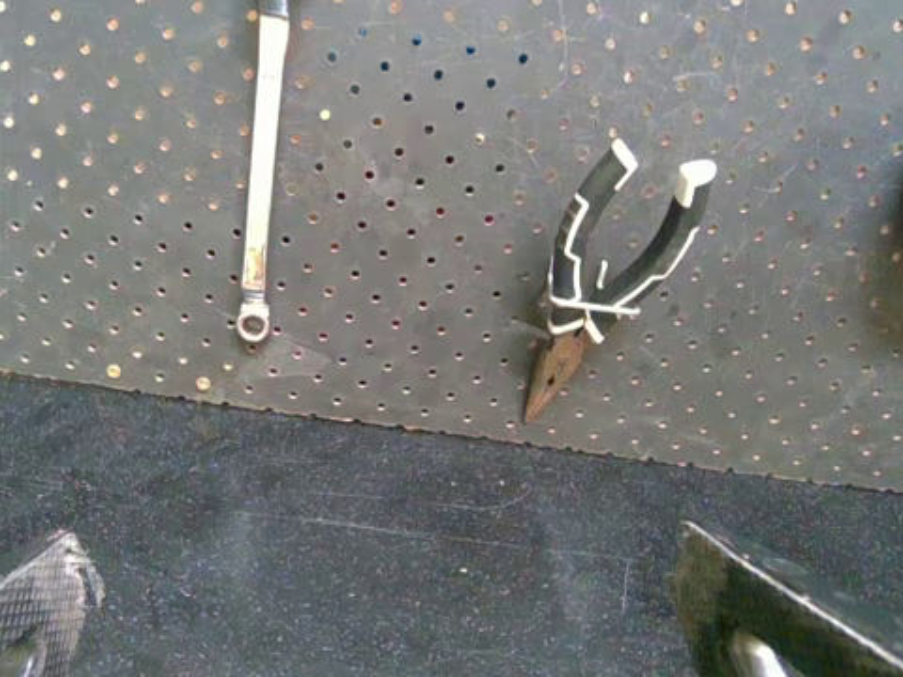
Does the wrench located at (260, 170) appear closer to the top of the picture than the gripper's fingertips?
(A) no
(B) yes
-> B
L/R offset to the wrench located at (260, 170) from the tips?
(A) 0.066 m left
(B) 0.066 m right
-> A
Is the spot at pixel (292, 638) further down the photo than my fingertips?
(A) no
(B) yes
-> B
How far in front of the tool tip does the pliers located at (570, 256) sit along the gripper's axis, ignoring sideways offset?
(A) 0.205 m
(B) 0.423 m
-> A
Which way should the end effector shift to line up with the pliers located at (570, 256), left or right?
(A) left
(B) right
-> B
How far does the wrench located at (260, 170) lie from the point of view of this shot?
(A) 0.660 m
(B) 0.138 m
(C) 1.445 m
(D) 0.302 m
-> D
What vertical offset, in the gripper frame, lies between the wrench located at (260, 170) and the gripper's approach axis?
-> 0.015 m up
